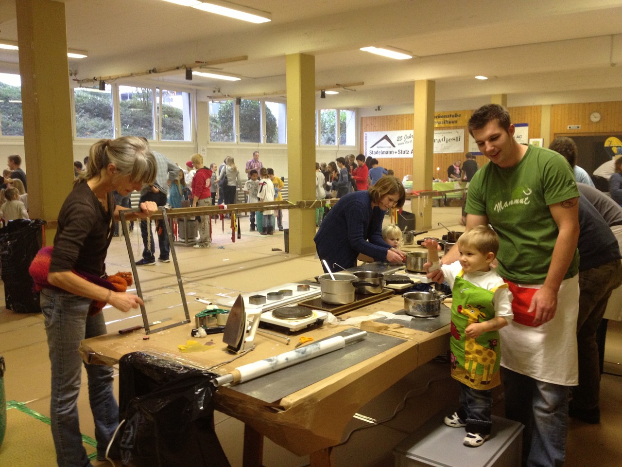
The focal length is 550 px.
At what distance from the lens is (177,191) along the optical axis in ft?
32.6

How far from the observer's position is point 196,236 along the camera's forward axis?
33.6 ft

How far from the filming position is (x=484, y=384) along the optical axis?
2246 millimetres

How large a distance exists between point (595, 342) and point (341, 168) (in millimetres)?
10417

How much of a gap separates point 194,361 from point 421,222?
33.6 feet

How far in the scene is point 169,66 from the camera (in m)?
10.3

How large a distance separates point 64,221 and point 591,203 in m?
2.75

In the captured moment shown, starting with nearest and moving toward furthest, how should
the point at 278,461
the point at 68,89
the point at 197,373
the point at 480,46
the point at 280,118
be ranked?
the point at 197,373 → the point at 278,461 → the point at 68,89 → the point at 480,46 → the point at 280,118

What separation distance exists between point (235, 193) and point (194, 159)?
2952mm

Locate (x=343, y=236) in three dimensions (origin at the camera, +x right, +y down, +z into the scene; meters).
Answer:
(0.23, 0.02, 3.80)

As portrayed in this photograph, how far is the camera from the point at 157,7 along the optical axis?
25.2ft

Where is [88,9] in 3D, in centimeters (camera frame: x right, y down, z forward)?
(-320, -322, 784)

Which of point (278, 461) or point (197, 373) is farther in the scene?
point (278, 461)

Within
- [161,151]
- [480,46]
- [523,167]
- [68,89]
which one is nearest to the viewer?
[523,167]

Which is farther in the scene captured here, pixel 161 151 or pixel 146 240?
pixel 161 151

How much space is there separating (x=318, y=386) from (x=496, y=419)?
42.6 inches

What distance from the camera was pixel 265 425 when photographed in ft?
5.88

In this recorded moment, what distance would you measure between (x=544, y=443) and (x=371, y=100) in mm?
15480

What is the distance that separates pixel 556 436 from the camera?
2303 millimetres

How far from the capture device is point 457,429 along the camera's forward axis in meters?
2.31

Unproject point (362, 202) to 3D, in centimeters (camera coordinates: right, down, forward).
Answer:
(35, -21, 369)

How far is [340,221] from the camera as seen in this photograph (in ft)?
12.4
